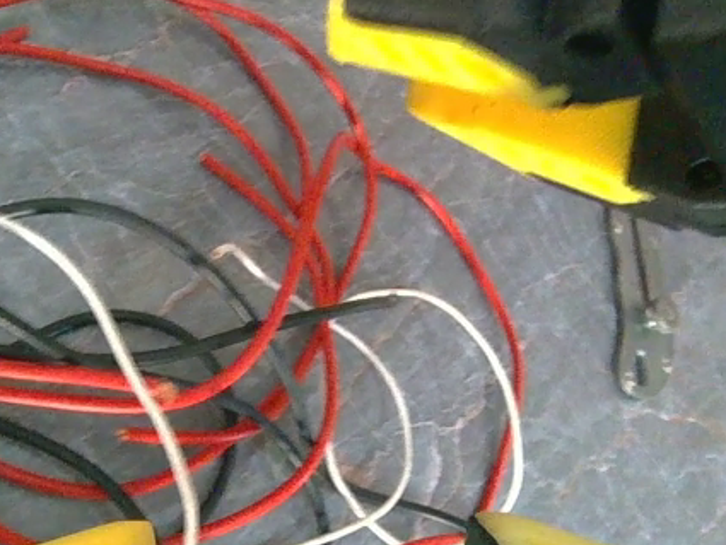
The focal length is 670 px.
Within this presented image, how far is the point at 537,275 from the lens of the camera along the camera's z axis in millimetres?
258

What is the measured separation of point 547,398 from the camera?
0.242 m

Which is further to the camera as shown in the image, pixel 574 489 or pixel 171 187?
pixel 574 489

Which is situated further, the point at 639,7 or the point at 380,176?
the point at 380,176

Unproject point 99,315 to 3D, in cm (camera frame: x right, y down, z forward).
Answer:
(-5.1, 0.8, 12.6)

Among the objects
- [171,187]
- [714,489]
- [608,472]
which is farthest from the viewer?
[714,489]

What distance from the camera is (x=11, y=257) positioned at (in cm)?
15.4

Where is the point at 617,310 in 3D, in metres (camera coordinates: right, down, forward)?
(0.102, 0.015, 0.280)

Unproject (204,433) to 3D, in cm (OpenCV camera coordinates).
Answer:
(-3.8, 3.9, 15.7)

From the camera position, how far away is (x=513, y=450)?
221mm

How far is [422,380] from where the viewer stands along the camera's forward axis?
8.38 inches

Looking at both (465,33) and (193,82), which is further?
(193,82)

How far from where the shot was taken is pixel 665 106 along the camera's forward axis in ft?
0.437

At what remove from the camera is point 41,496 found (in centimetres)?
14.2

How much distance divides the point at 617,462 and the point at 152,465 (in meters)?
0.174

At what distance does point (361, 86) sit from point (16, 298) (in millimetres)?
136

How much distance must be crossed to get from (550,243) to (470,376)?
0.241 ft

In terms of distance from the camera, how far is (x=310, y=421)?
0.185m

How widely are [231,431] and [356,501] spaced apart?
0.040 metres

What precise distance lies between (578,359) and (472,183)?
0.077 metres

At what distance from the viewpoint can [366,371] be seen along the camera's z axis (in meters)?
0.202

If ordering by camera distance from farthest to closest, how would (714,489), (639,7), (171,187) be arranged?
1. (714,489)
2. (171,187)
3. (639,7)

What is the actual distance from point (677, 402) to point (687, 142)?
7.35 inches
